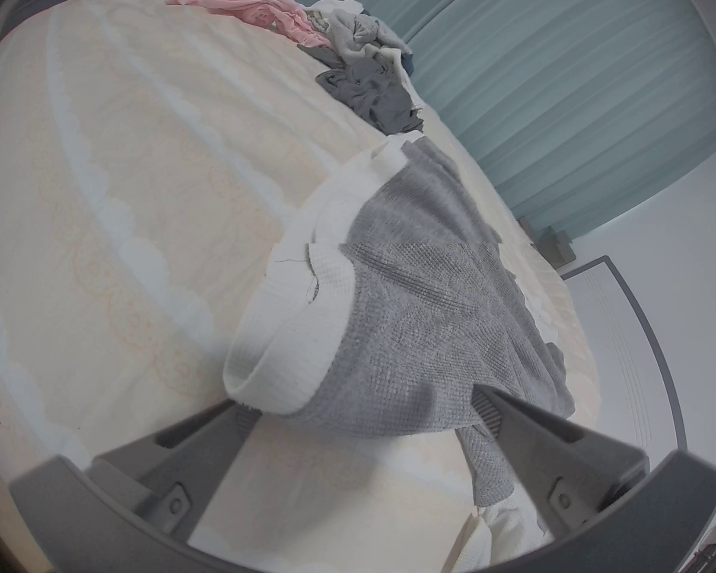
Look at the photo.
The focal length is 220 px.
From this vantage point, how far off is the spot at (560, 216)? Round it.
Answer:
approximately 1.23 m
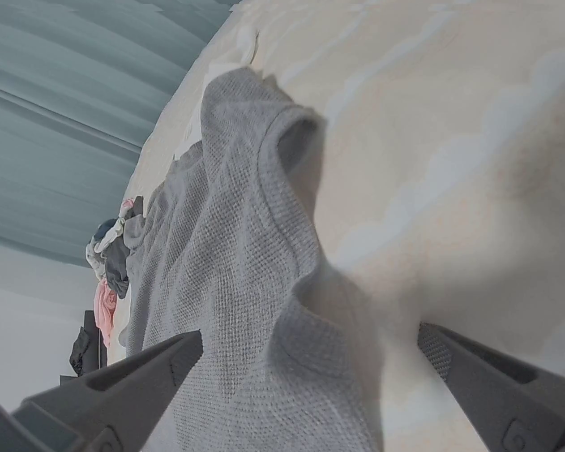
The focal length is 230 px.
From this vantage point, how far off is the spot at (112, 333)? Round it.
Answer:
approximately 0.70 m
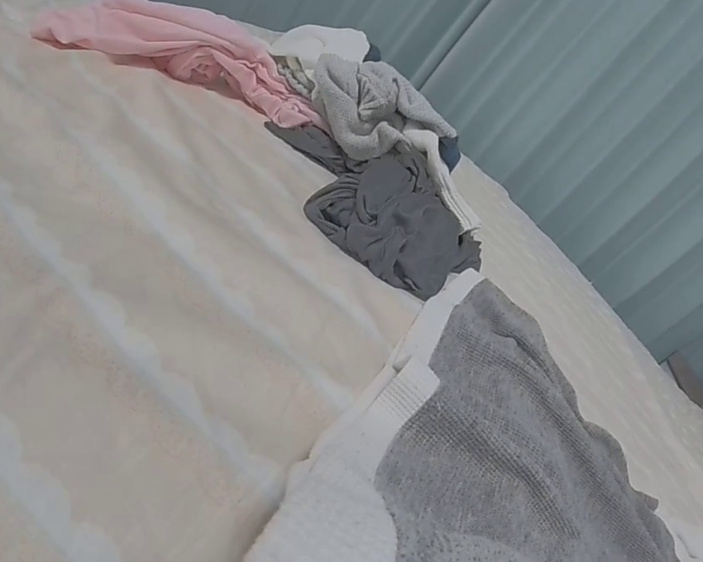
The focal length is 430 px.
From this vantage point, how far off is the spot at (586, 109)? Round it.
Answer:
approximately 1.27 m
